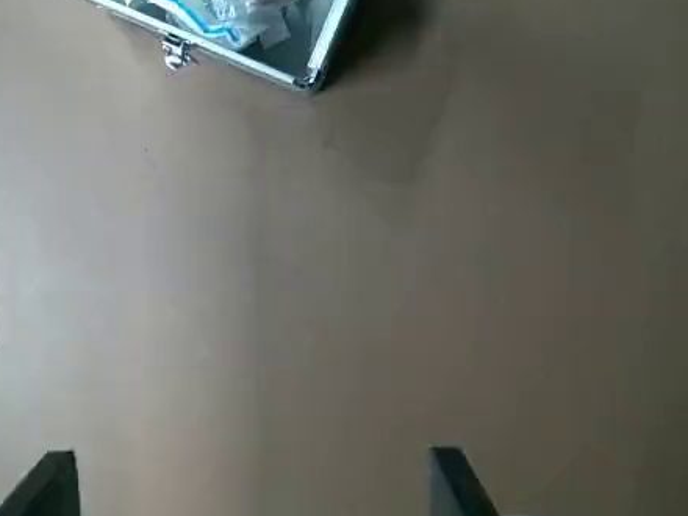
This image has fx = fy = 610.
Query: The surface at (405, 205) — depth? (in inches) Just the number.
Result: 25.1
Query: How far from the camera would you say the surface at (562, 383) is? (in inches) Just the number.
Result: 26.6
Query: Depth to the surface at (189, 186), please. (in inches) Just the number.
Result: 24.9
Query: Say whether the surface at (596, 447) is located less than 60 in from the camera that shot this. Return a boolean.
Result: True
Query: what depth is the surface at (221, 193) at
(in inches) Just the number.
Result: 25.0
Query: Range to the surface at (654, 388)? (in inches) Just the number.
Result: 26.6
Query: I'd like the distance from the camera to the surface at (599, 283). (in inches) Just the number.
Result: 25.8
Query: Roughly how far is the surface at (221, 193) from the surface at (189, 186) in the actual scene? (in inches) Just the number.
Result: 1.3
